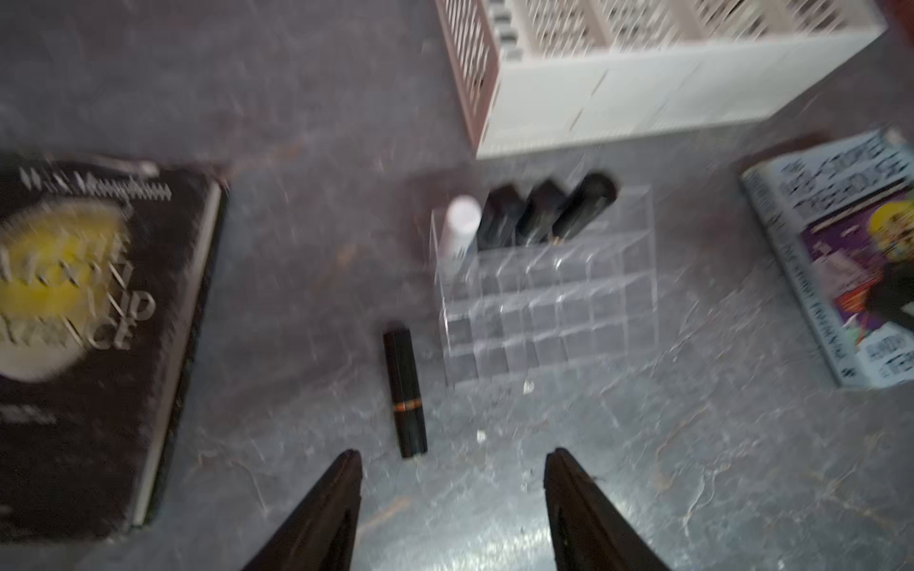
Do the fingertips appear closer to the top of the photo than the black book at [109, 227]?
No.
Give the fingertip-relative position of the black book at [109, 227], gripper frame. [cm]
23.0 cm left, 2.3 cm up and 14.5 cm forward to get there.
